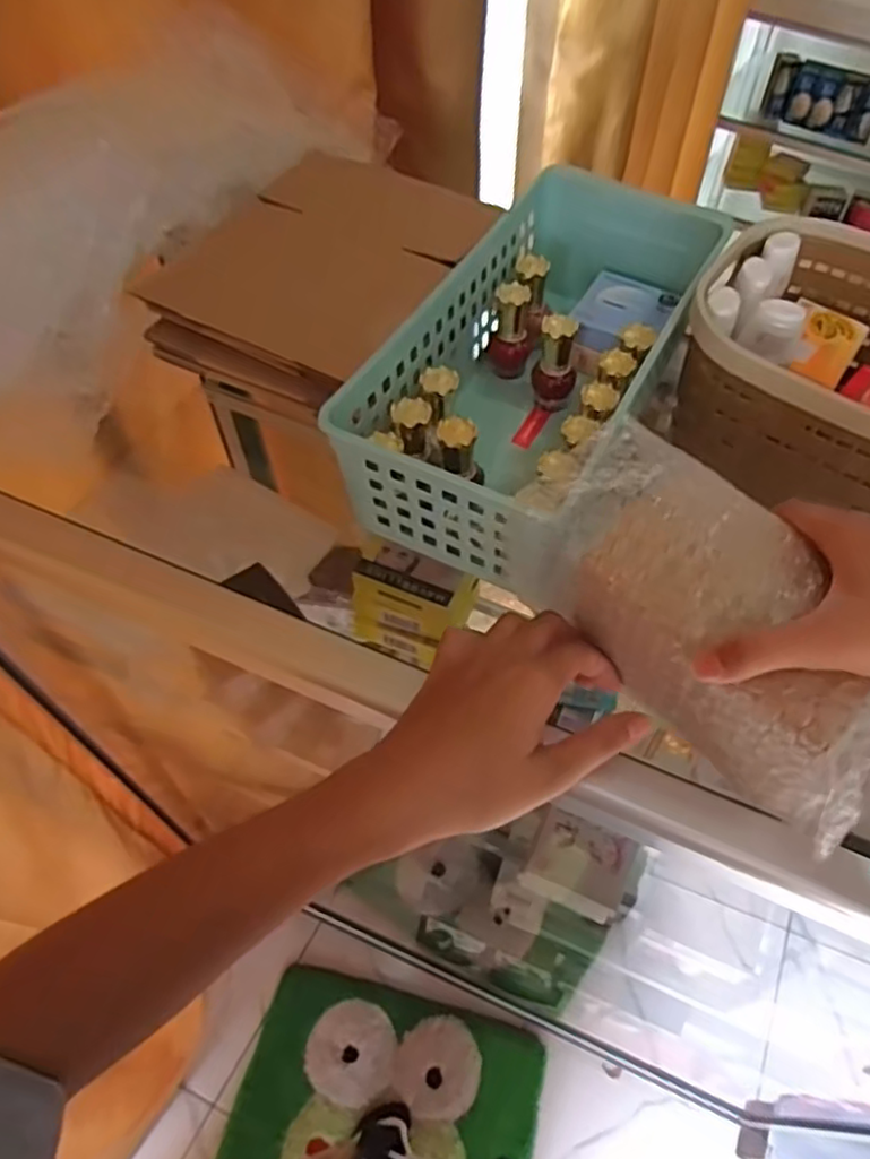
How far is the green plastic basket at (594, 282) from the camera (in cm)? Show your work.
Opposite edges: (636, 192), (383, 540)
Real size ≈ 26.8 cm
Size in pixels = sqrt((636 - 383)^2 + (540 - 192)^2) = 430 px
Focal length ≈ 730 px
Distance = focal length * real size / size in pixels = 730 * 26.8 / 430 = 45.5 cm
